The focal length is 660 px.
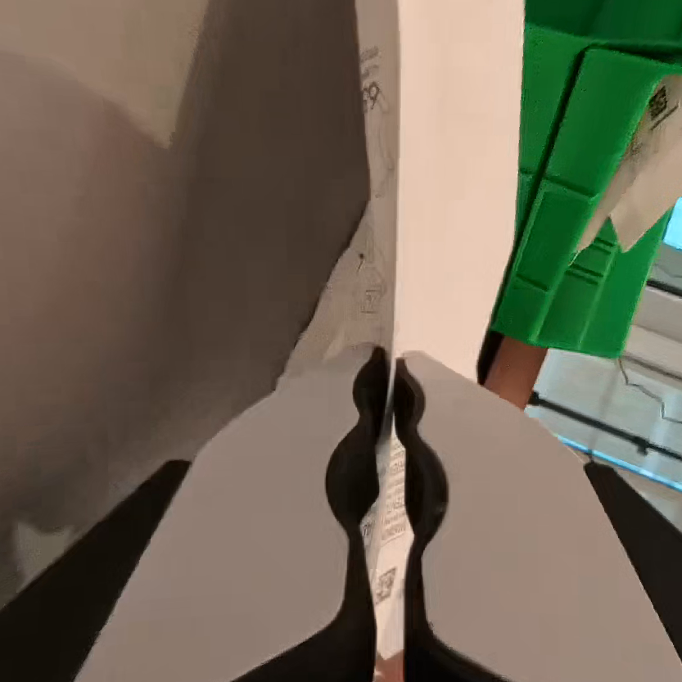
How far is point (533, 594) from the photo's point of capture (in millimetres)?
71

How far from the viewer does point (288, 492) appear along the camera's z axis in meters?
0.09

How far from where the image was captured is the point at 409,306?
12.7 centimetres

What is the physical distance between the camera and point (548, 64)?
0.22m

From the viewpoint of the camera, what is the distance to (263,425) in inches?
4.01

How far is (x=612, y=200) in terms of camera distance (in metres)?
0.33
